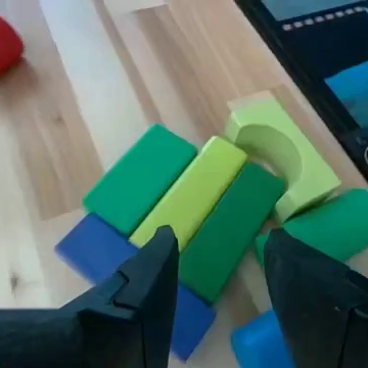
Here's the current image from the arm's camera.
claw alignment to the lime arch seen at (288, 153):
right by 1.6 inches, then up by 0.5 inches
side offset from the gripper to the green cylinder seen at (334, 225):
right by 2.3 inches
sensor-to-lime arch seen at (288, 153) distance:
6.8 inches
